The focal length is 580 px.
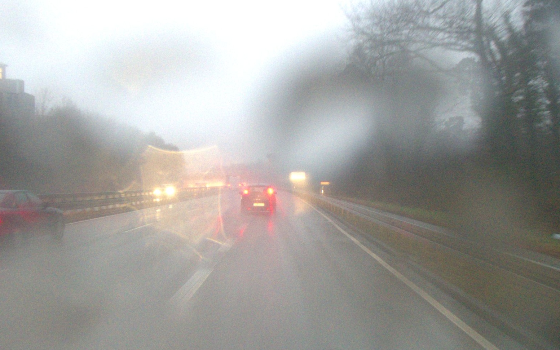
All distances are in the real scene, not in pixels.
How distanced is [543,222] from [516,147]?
16.7 metres

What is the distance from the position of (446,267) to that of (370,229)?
8.36 m

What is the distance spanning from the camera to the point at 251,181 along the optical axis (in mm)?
26121

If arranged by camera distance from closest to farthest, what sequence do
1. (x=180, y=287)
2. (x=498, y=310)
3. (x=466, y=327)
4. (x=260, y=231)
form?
(x=466, y=327) → (x=498, y=310) → (x=180, y=287) → (x=260, y=231)

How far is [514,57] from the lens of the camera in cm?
3214

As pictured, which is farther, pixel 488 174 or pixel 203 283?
pixel 488 174

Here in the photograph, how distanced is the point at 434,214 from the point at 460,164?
38.8 ft

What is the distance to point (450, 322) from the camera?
6.52 metres

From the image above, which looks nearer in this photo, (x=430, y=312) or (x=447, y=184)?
(x=430, y=312)

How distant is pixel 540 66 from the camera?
104 ft

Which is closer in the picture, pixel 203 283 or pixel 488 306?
pixel 488 306

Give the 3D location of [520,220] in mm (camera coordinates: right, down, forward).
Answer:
(9350, 1680, 22487)

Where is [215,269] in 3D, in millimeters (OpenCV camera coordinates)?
(-1131, 1580, 10179)

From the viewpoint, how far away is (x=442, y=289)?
849 cm

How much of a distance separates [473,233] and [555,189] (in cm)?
341

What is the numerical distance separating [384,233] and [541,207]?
7.64 meters

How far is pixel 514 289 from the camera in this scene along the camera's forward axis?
772 cm

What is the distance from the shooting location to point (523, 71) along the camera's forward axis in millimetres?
31954

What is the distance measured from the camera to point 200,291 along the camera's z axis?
8177 millimetres

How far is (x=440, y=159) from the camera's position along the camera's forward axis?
130ft

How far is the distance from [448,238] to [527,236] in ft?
13.6

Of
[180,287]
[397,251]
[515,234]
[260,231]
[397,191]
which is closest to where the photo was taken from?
[180,287]

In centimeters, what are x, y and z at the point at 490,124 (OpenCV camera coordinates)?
(1123, -257, 3093)
